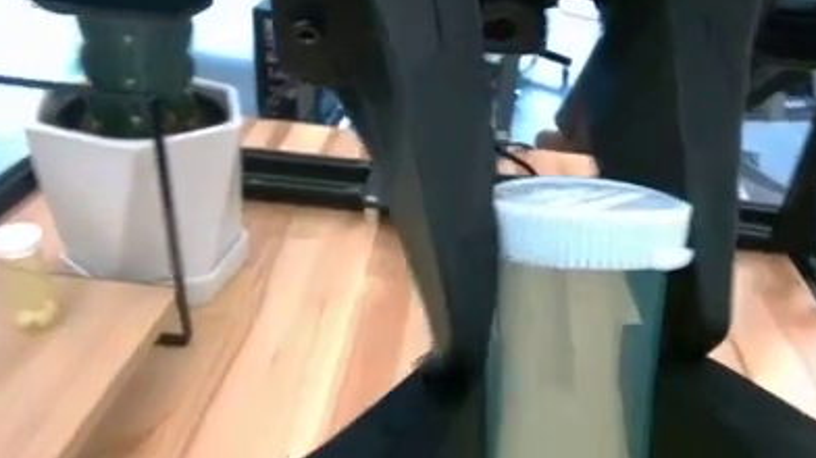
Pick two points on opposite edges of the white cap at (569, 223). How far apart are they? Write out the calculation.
True span ≈ 2.4 cm
Edge pixels: (500, 223), (690, 223)
Span in pixels = 690 − 500 = 190 px
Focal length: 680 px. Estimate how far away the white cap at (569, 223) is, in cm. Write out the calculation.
Distance from the camera = focal length × true span / span in pixels = 680 × 2.4 / 190 = 8.6 cm
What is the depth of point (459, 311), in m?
0.084
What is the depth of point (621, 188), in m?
0.096
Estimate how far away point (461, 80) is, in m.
0.087
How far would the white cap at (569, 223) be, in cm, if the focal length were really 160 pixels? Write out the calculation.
Distance from the camera = focal length × true span / span in pixels = 160 × 2.4 / 190 = 2.0 cm
